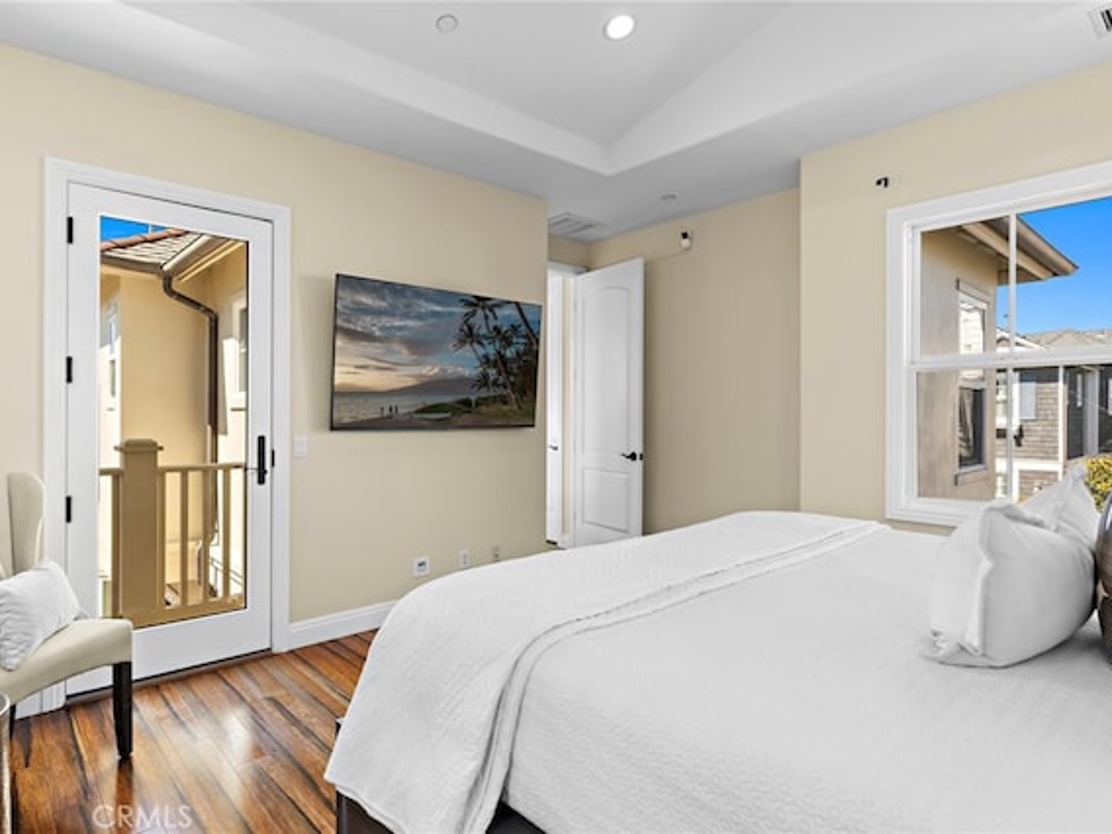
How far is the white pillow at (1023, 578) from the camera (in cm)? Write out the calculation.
Edge pixels: (1081, 466), (929, 656)
Physical span ≈ 39.9 cm
Span in the image = √((1081 - 929)² + (656 - 466)²) = 243 px
Focal length ≈ 650 px
Depth = focal length × physical span / span in the image = 650 × 39.9 / 243 = 106.7 cm
